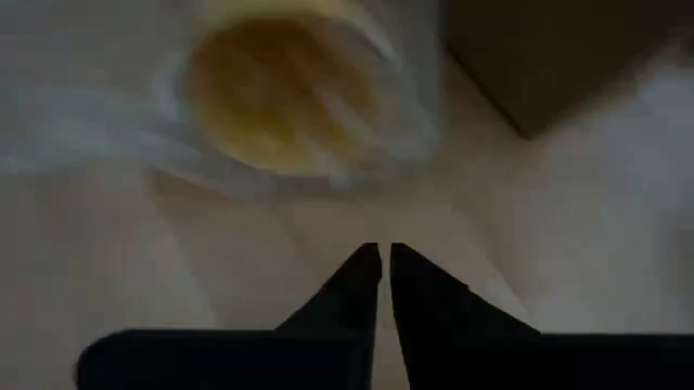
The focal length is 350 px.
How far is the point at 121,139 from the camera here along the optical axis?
16.0 centimetres

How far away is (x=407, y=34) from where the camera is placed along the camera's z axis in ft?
0.761

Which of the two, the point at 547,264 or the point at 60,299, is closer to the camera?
the point at 60,299

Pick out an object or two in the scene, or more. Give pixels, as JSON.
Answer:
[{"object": "mug", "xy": [288, 98]}]

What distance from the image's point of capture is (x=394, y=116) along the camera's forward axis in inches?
7.72

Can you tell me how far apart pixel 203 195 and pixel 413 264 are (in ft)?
0.349

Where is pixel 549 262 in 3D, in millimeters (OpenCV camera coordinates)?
(101, 33, 176)

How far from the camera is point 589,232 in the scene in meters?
0.189

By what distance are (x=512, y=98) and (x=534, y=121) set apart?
1.9 centimetres

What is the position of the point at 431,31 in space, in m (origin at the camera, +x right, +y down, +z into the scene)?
(0.055, -0.108, 0.230)

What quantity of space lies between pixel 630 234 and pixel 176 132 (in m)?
0.247

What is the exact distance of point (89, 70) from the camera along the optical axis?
17.3cm

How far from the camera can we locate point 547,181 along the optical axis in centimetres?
20.0

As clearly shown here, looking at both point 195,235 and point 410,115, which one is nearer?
point 195,235

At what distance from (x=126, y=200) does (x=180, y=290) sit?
0.152ft

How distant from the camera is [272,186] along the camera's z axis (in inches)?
6.45

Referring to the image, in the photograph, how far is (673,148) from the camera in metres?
0.236
